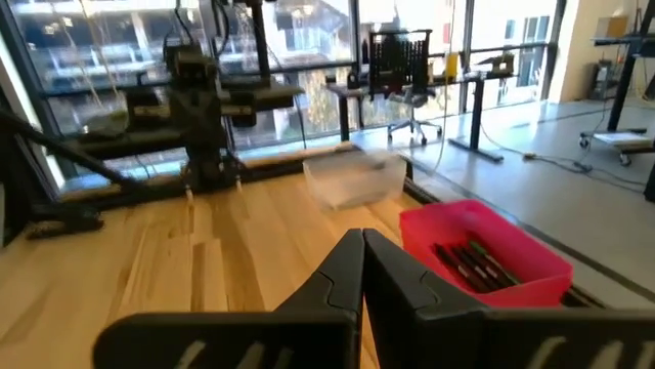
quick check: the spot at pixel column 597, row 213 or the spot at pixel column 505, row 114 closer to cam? the spot at pixel column 597, row 213
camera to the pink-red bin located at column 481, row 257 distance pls approximately 46 cm
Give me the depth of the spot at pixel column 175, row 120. approximately 51 cm
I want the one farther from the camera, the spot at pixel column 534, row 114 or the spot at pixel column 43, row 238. the spot at pixel column 534, row 114
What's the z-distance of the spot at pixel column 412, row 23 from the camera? approximately 378 cm
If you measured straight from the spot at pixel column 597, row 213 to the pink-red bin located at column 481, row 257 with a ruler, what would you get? approximately 227 cm
